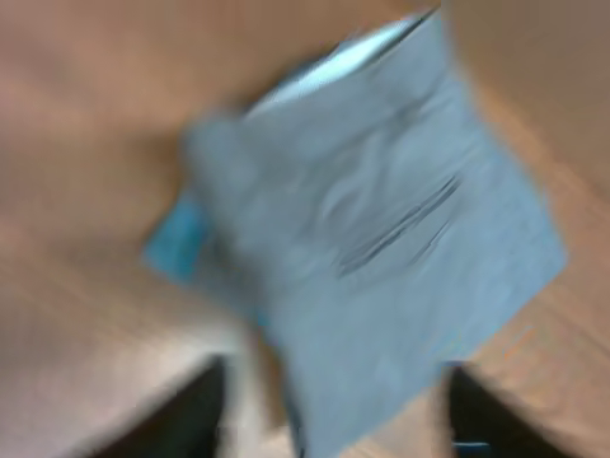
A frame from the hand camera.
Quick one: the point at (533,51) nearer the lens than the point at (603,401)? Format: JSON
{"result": true}
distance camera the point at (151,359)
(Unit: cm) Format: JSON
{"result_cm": 31.6}
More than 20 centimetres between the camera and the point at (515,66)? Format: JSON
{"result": true}
